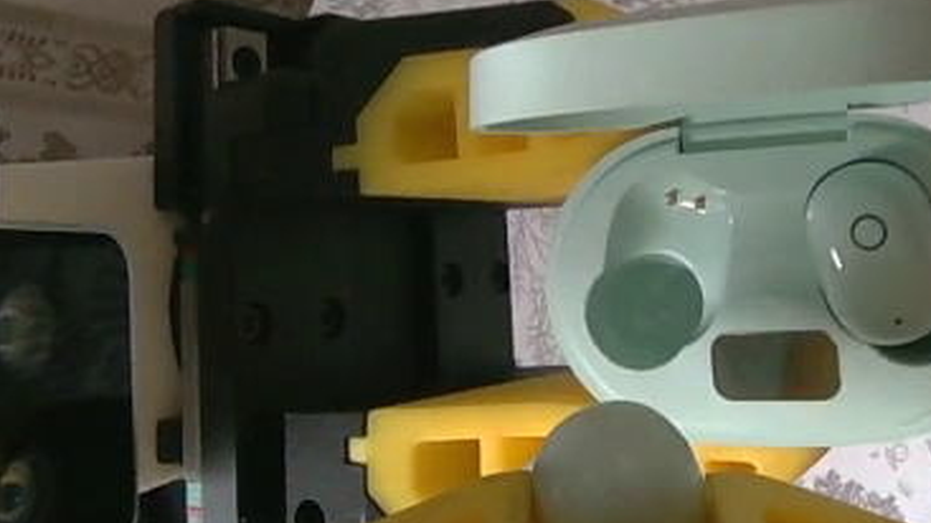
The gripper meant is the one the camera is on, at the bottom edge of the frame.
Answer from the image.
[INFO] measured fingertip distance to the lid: 4.6 cm
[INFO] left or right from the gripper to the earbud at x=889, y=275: right
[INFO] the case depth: 9.0 cm
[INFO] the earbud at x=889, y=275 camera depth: 11.3 cm
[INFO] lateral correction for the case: right by 1.2 cm
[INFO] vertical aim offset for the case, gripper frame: up by 3.7 cm
